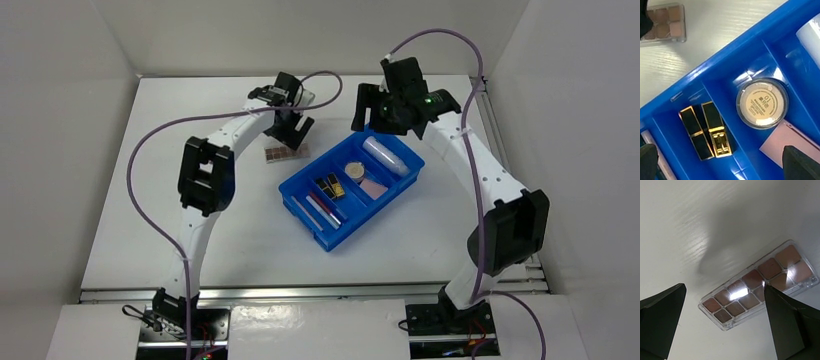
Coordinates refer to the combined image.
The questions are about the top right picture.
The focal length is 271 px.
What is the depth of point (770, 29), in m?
0.263
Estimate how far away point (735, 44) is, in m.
0.265
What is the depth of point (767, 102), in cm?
31.9
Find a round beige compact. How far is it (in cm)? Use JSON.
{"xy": [762, 102], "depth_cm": 32.1}
